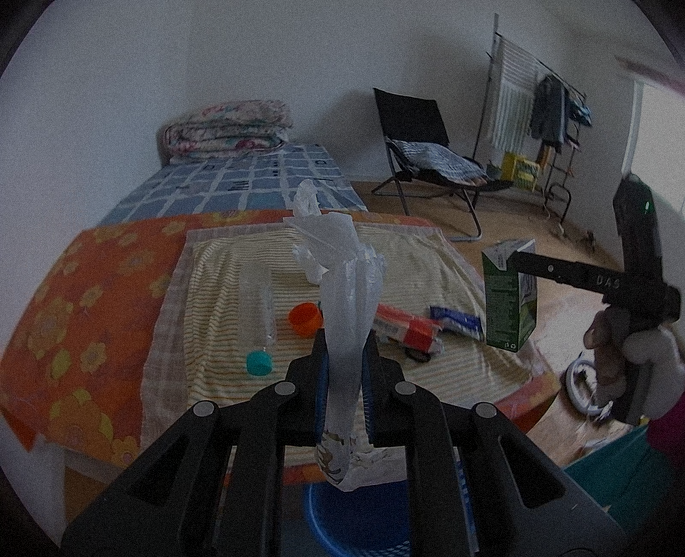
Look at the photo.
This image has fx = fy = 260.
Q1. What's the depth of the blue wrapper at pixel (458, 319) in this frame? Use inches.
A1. Around 16.1 inches.

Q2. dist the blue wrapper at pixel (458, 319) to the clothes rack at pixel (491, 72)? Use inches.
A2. Straight line: 77.6 inches.

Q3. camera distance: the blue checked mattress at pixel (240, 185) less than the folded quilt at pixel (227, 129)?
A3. yes

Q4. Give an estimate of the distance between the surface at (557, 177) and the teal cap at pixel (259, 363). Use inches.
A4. Roughly 119.4 inches.

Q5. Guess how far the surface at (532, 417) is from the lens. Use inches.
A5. 14.6 inches or so.

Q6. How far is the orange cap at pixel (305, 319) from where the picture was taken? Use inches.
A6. The orange cap at pixel (305, 319) sits about 14.9 inches away.

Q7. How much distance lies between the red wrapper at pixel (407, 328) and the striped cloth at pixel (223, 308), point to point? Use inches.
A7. Just about 10.8 inches.

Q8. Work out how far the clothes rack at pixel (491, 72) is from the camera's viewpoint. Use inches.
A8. Maybe 50.5 inches.

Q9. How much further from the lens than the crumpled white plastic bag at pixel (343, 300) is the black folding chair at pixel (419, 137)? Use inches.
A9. The black folding chair at pixel (419, 137) is farther by 55.9 inches.

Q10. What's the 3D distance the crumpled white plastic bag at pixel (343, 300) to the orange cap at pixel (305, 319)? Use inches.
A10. My estimate is 11.3 inches.

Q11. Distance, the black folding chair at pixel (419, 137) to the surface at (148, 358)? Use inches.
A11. Roughly 69.6 inches in a straight line.

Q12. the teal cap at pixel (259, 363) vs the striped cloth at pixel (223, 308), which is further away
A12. I think the striped cloth.

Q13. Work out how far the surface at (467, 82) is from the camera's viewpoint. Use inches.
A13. Roughly 61.8 inches.

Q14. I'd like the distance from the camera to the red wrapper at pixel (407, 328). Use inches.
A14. Approximately 13.3 inches.

